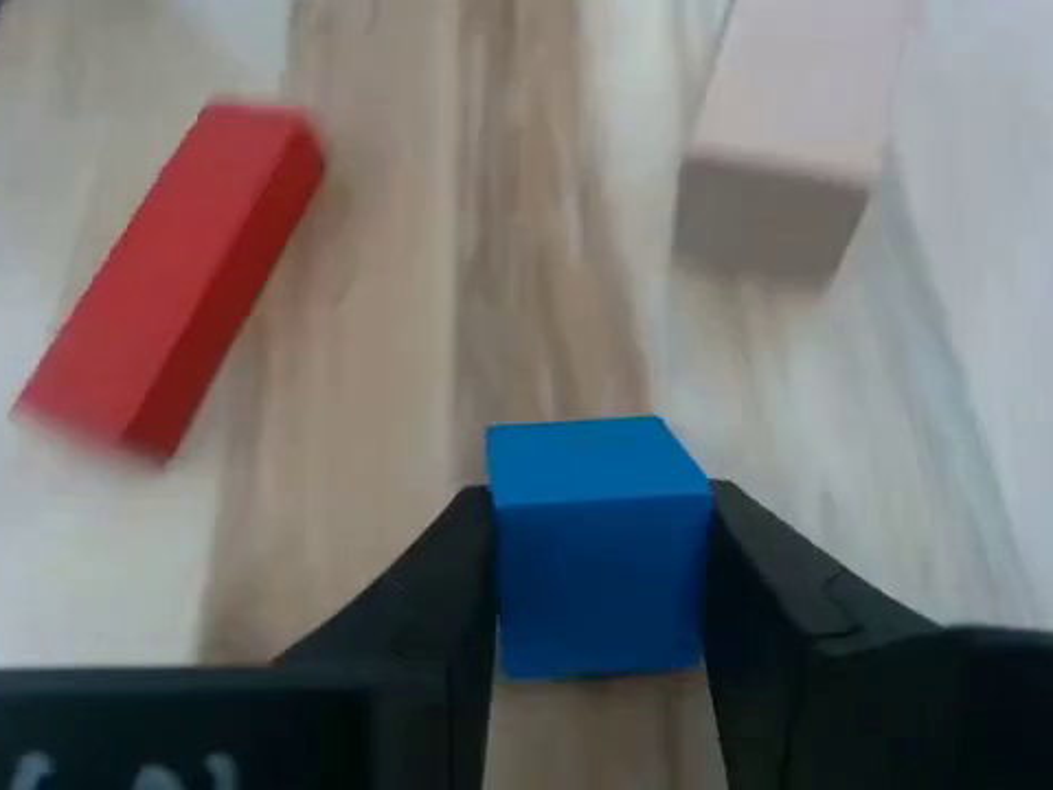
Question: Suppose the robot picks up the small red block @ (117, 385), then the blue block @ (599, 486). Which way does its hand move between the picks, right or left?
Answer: Right

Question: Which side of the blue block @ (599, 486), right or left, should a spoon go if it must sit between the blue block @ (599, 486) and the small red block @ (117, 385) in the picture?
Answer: Left

